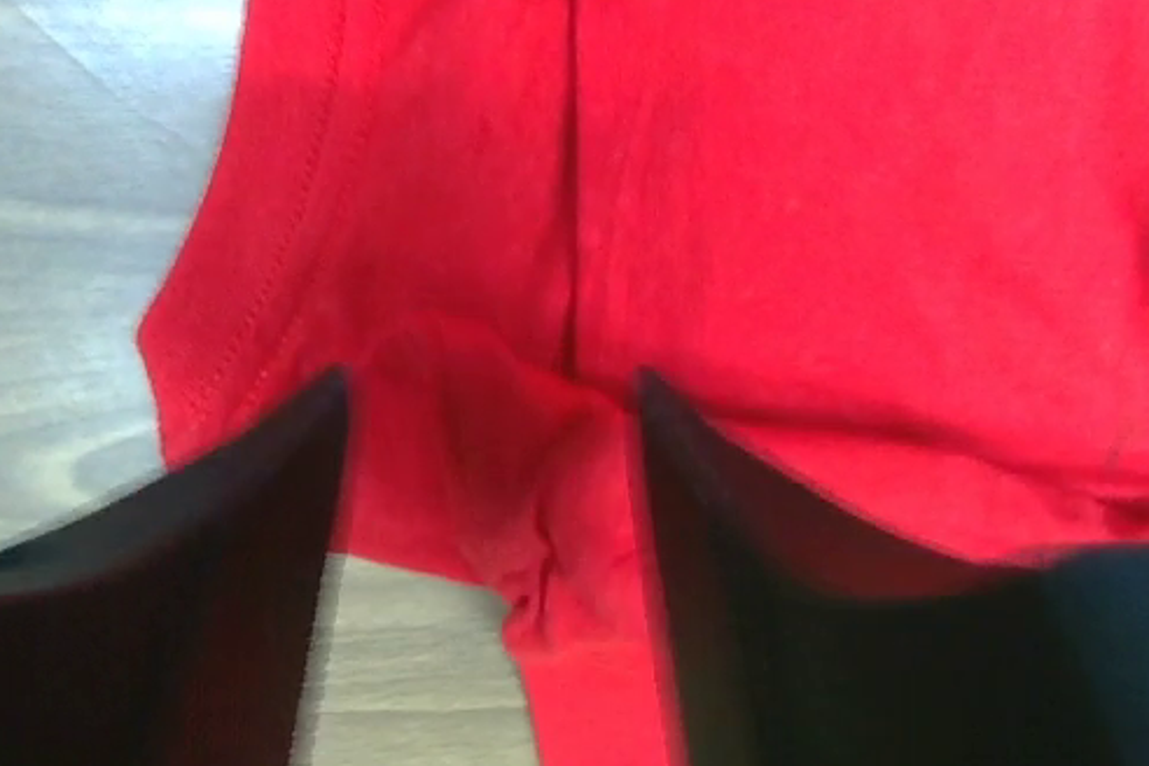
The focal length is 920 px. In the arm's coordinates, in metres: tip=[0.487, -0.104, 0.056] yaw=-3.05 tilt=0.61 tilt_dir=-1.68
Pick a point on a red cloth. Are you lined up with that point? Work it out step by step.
Red cloth: at (788, 54)
Going straight down, the gripper lands at: (471, 315)
Error right in the picture ≈ 0.062 m
Error up in the picture ≈ 0.051 m
Picture right, in the arm's axes = (cos(yaw), sin(yaw)) = (cos(-3.05), sin(-3.05)) = (-0.996, -0.091)
Picture up, in the arm's axes = (-sin(yaw), cos(yaw)) = (0.091, -0.996)
Move = error right * picture right + error up * picture up = 0.062 * (-0.996, -0.091) + 0.051 * (0.091, -0.996) = (-0.057, -0.056) m
New position = tip + move = (0.487, -0.104) + (-0.057, -0.056) = (0.430, -0.160) m
Length of the move = sqrt((-0.057)^2 + (-0.056)^2) = 0.080 m
Lined up (within 0.02 m)? 0.080 >= 0.02, so no
